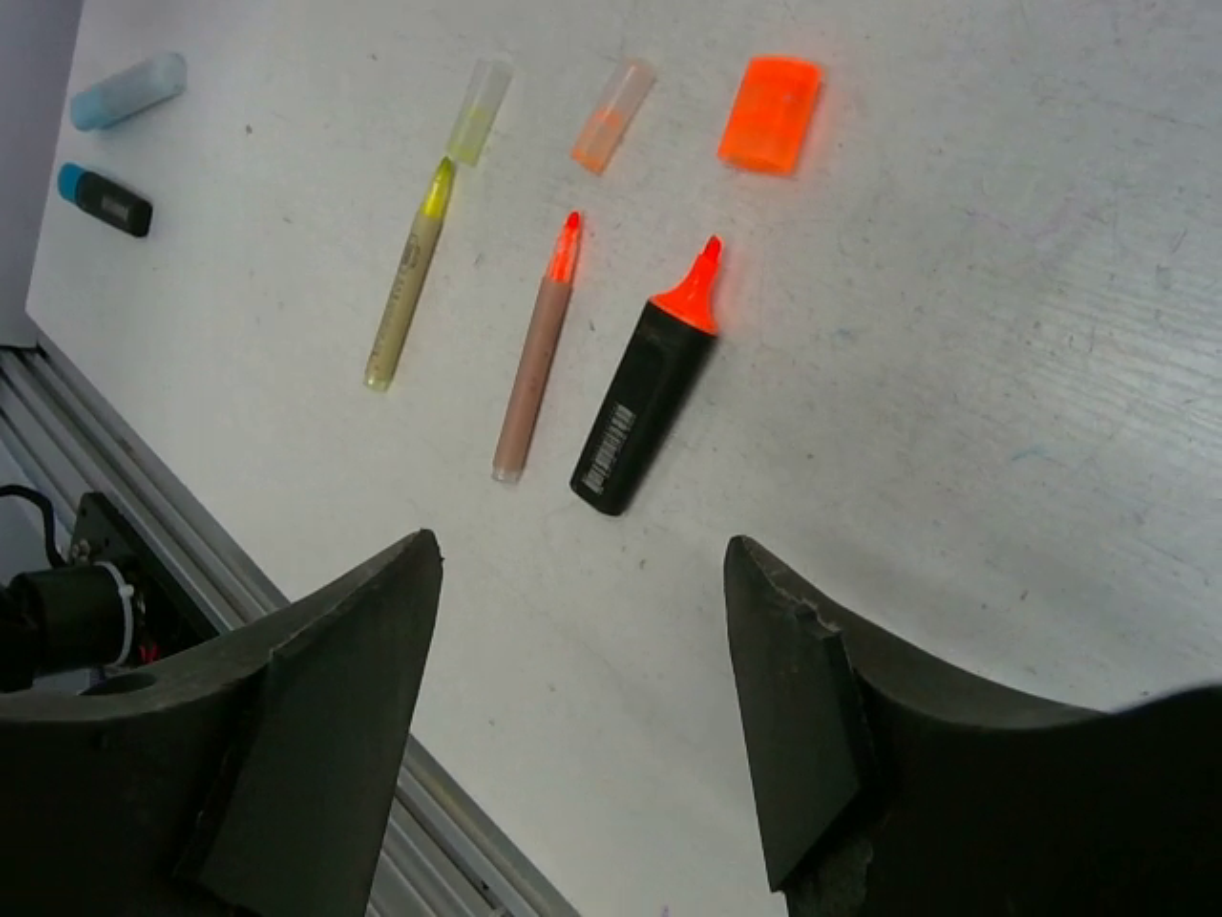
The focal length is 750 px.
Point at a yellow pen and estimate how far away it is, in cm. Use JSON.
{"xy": [426, 228], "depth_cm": 32.0}
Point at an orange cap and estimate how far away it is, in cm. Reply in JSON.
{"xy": [766, 128], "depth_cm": 22.9}
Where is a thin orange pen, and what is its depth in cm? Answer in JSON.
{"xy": [558, 281], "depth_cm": 28.0}
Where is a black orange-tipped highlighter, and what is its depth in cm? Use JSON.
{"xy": [676, 329], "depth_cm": 24.2}
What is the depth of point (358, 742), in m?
0.105
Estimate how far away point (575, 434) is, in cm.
28.5
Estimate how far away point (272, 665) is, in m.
0.081
